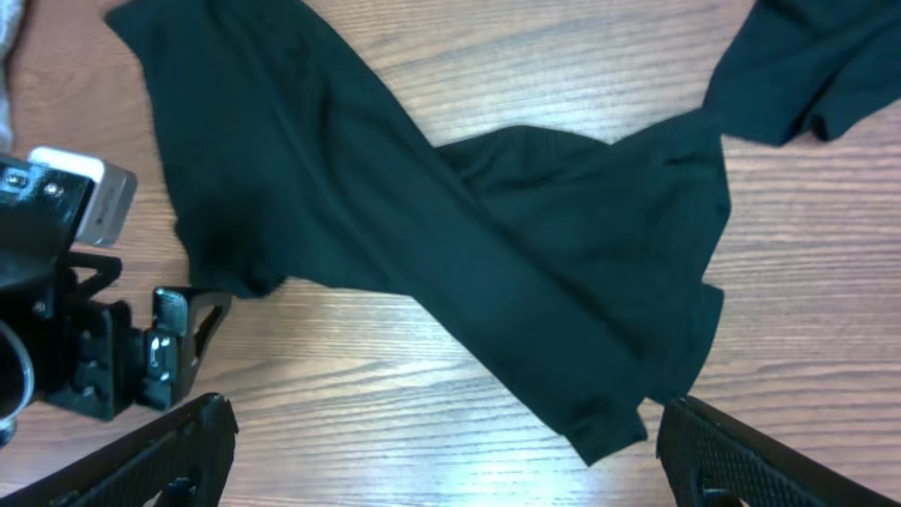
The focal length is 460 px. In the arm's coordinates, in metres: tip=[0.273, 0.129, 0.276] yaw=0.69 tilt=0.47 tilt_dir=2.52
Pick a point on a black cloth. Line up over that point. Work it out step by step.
Black cloth: pixel (542, 231)
Spot straight below the gripper: (492, 301)
Gap right in the image ≈ 0.041 m
Gap up in the image ≈ 0.058 m
Image right, in the arm's axes = (cos(yaw), sin(yaw)) = (cos(0.69), sin(0.69)) = (0.771, 0.637)
Image up, in the arm's axes = (-sin(yaw), cos(yaw)) = (-0.637, 0.771)
Move = gap right * image right + gap up * image up = 0.041 * (0.771, 0.637) + 0.058 * (-0.637, 0.771) = (-0.005, 0.071) m
Goal = tip + move = (0.273, 0.129) + (-0.005, 0.071) = (0.268, 0.200) m
Length of the move = sqrt((-0.005)^2 + 0.071^2) = 0.071 m
Already lined up (within 0.02 m)? 0.071 >= 0.02, so no
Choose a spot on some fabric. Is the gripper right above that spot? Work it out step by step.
Fabric: pixel (808, 69)
Spot straight below the gripper: (492, 301)
Gap right in the image ≈ 0.238 m
Gap up in the image ≈ 0.181 m
Image right, in the arm's axes = (cos(yaw), sin(yaw)) = (cos(0.69), sin(0.69)) = (0.771, 0.637)
Image up, in the arm's axes = (-sin(yaw), cos(yaw)) = (-0.637, 0.771)
Move = gap right * image right + gap up * image up = 0.238 * (0.771, 0.637) + 0.181 * (-0.637, 0.771) = (0.068, 0.291) m
Goal = tip + move = (0.273, 0.129) + (0.068, 0.291) = (0.341, 0.420) m
Length of the move = sqrt(0.068^2 + 0.291^2) = 0.299 m
Lined up (within 0.02 m)? 0.299 >= 0.02, so no
